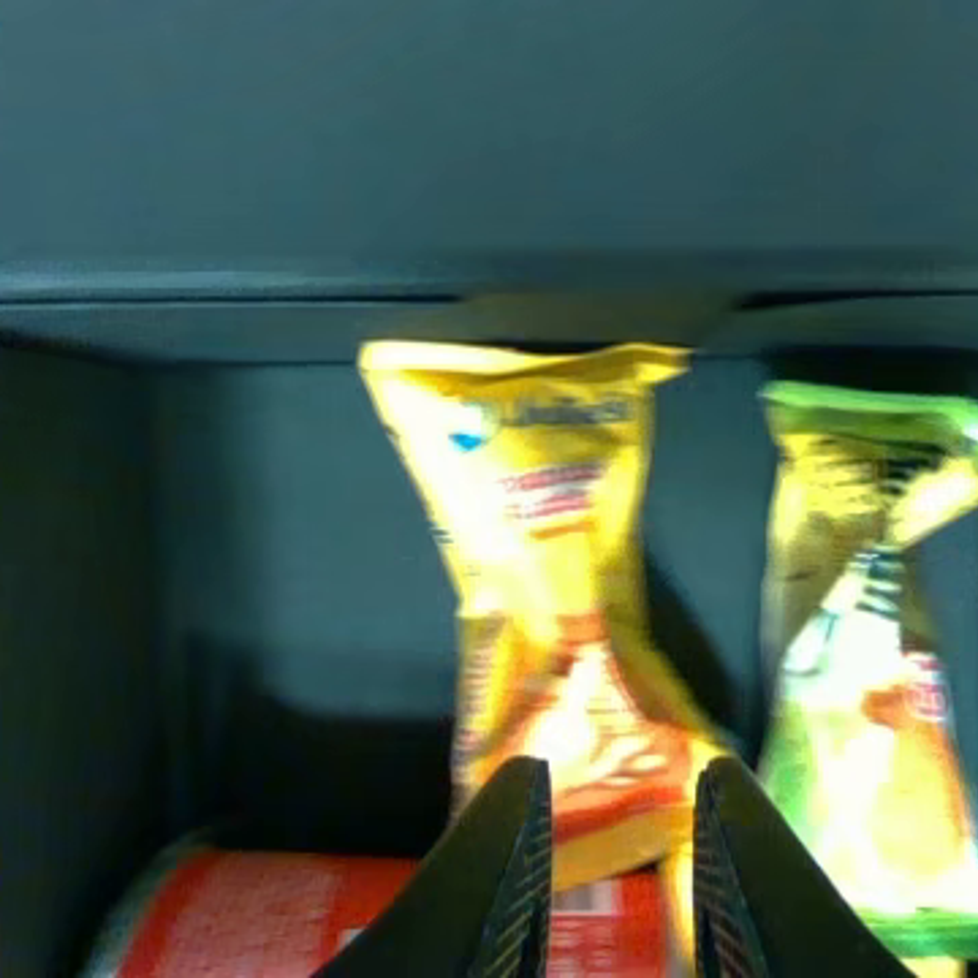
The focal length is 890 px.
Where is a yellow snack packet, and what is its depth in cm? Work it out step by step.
Pixel: (517, 425)
Opposite edges: (521, 355), (564, 886)
Span in pixels = sqrt((564 - 521)^2 + (886 - 355)^2) = 533 px
True span ≈ 10.0 cm
Distance = focal length * true span / span in pixels = 890 * 10.0 / 533 = 16.7 cm
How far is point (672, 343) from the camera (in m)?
0.176
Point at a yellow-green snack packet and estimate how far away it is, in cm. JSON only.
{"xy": [897, 460], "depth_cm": 16.9}
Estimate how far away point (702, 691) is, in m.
0.209
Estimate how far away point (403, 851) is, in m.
0.206
